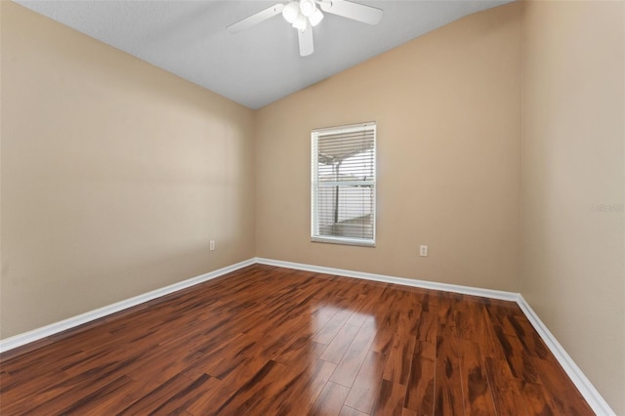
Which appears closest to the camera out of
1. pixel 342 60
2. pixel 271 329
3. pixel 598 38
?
pixel 598 38

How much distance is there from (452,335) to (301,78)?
3192 mm

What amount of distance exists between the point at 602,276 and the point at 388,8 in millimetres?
2544

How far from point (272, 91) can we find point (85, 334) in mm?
3191

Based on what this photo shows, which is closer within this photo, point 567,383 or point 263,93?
point 567,383

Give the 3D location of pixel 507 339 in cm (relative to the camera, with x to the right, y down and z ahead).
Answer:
(142, 96, 176)

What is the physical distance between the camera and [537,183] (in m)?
2.00

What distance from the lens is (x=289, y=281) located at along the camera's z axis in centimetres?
300

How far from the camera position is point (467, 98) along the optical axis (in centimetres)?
253

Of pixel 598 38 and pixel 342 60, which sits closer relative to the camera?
pixel 598 38

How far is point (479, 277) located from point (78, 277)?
3.69 meters

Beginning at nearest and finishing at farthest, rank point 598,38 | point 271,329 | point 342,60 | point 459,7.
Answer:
point 598,38 < point 271,329 < point 459,7 < point 342,60

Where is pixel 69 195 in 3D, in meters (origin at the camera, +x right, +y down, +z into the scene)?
(-1.91, -0.10, 1.90)

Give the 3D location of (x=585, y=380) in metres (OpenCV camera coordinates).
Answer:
(1.44, 0.91, 1.27)

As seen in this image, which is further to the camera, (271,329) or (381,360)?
(271,329)

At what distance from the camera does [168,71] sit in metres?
2.60

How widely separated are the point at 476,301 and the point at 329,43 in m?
3.05

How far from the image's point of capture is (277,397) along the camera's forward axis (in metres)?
1.25

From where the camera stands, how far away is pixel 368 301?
2.43 meters

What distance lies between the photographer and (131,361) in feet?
5.03

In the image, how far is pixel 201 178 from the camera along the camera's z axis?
9.77 feet

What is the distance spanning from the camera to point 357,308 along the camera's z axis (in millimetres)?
2287

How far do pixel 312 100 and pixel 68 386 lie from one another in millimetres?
3472
